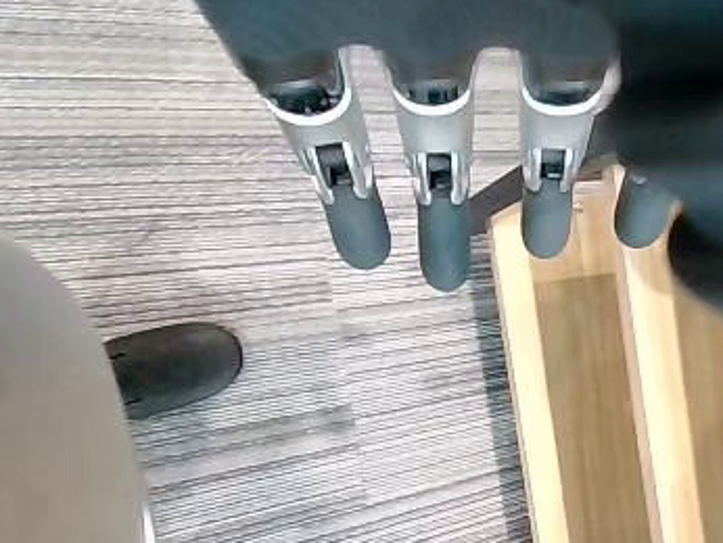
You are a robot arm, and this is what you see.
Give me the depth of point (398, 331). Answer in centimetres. Approximately 57.4 cm.
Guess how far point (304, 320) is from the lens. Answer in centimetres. That's 55.1 cm.
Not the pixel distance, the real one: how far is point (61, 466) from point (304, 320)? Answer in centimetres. About 41.0 cm, straight-line.
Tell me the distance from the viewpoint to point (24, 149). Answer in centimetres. 51.3 cm from the camera.
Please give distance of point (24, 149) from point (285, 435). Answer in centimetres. Just about 28.1 cm.
